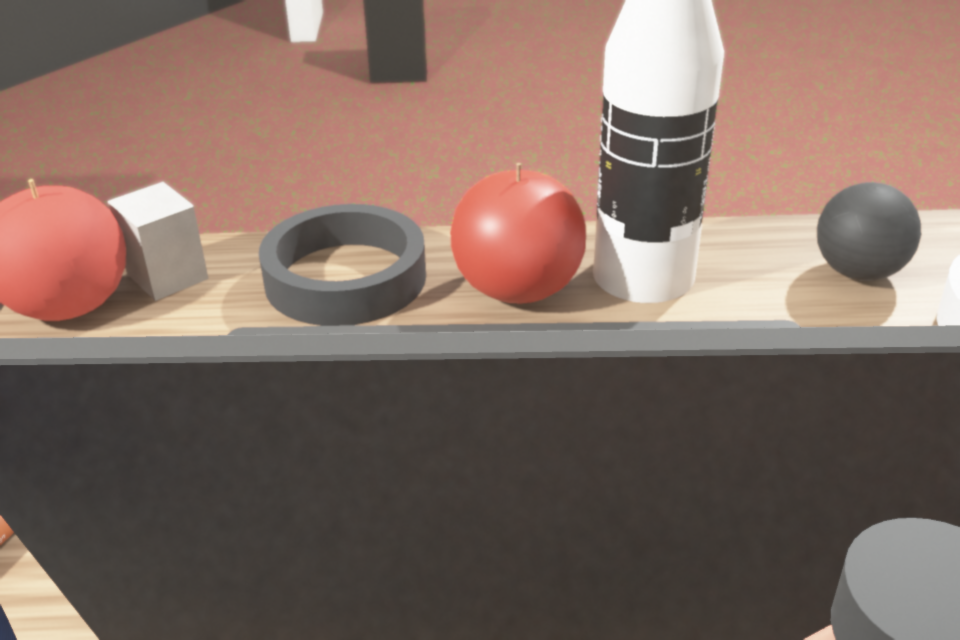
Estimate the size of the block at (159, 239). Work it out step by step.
True span ≈ 6.2 cm
Opposite edges: (146, 188), (173, 292)
Span in pixels = √((173 − 146)² + (292 − 188)²) = 107 px
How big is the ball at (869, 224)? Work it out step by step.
True span ≈ 5.5 cm
Opposite edges: (869, 182), (869, 280)
Span in pixels = 280 − 182 = 98 px
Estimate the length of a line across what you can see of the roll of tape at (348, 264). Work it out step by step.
True span ≈ 9.2 cm
Opposite edges: (261, 269), (425, 260)
Span in pixels = √((425 − 261)² + (269 − 260)²) = 164 px
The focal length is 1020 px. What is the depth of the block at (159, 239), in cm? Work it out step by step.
Depth = focal length × true span ÷ span in pixels = 1020 × 6.2 ÷ 107 = 59.1 cm
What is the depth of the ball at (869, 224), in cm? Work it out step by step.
Depth = focal length × true span ÷ span in pixels = 1020 × 5.5 ÷ 98 = 57.2 cm
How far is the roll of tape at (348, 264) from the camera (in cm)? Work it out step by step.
Depth = focal length × true span ÷ span in pixels = 1020 × 9.2 ÷ 164 = 57.2 cm
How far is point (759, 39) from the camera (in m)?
2.860
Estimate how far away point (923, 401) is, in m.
0.252
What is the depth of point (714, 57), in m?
0.511
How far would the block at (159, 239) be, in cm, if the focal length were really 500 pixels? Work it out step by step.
Depth = focal length × true span ÷ span in pixels = 500 × 6.2 ÷ 107 = 29.0 cm
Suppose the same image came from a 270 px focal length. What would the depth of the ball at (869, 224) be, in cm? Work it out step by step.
Depth = focal length × true span ÷ span in pixels = 270 × 5.5 ÷ 98 = 15.2 cm
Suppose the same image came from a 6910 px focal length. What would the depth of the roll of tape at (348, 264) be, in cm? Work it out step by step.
Depth = focal length × true span ÷ span in pixels = 6910 × 9.2 ÷ 164 = 387.6 cm
